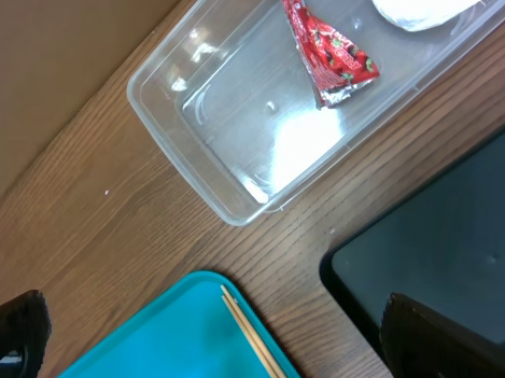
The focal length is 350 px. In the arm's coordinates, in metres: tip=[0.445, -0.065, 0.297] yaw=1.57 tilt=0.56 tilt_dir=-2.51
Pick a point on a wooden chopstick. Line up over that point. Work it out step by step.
Wooden chopstick: pixel (251, 334)
Going straight down, the gripper lands at: (312, 218)
Offset right in the picture: about -0.067 m
Offset up in the picture: about -0.135 m
Picture right, in the arm's axes = (cos(yaw), sin(yaw)) = (cos(1.57), sin(1.57)) = (0.001, 1.000)
Picture up, in the arm's axes = (-sin(yaw), cos(yaw)) = (-1.000, 0.001)
Move = offset right * picture right + offset up * picture up = -0.067 * (0.001, 1.000) + (-0.135) * (-1.000, 0.001) = (0.135, -0.067) m
New position = tip + move = (0.445, -0.065) + (0.135, -0.067) = (0.580, -0.132) m
Distance to move = sqrt(0.135^2 + (-0.067)^2) = 0.151 m
Already lined up (within 0.02 m)? 0.151 >= 0.02, so no
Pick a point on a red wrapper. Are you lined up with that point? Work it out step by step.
Red wrapper: pixel (341, 69)
Going straight down, the gripper lands at: (312, 218)
Offset right in the picture: about 0.032 m
Offset up in the picture: about 0.157 m
Picture right, in the arm's axes = (cos(yaw), sin(yaw)) = (cos(1.57), sin(1.57)) = (0.001, 1.000)
Picture up, in the arm's axes = (-sin(yaw), cos(yaw)) = (-1.000, 0.001)
Move = offset right * picture right + offset up * picture up = 0.032 * (0.001, 1.000) + 0.157 * (-1.000, 0.001) = (-0.157, 0.032) m
New position = tip + move = (0.445, -0.065) + (-0.157, 0.032) = (0.288, -0.033) m
Distance to move = sqrt((-0.157)^2 + 0.032^2) = 0.160 m
Lined up (within 0.02 m)? 0.160 >= 0.02, so no
